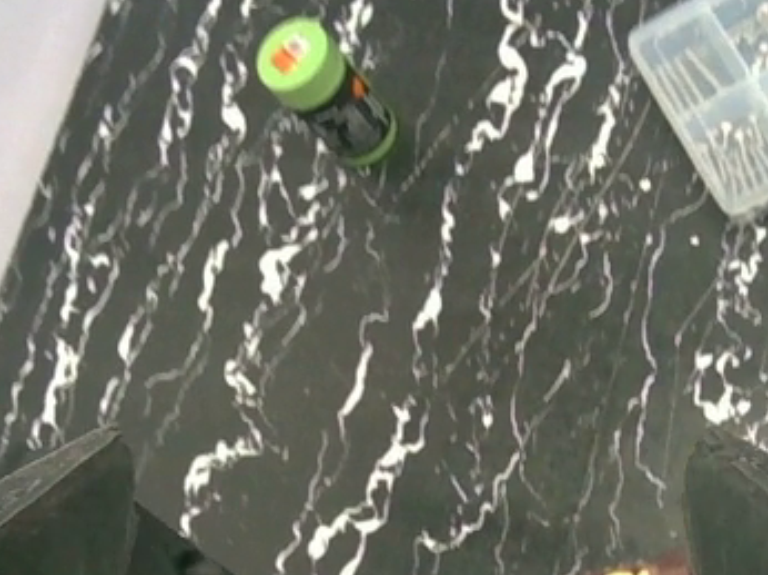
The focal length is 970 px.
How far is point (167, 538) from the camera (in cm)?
21.7
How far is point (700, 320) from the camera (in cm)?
55.4
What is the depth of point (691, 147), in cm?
54.7
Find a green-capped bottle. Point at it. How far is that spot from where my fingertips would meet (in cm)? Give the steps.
Where the fingertips would meet: pixel (406, 448), depth ≈ 14.9 cm
Green-capped bottle: pixel (302, 65), depth ≈ 58.6 cm
Forward = object depth - fingertip depth = 58.6 - 14.9 = 43.7 cm
Right of the fingertips ≈ -6.9 cm
Down from the fingertips ≈ -17.7 cm
Straight-line distance = √(forward² + right² + down²) = √(43.7² + (-6.9)² + (-17.7)²) = 47.7 cm
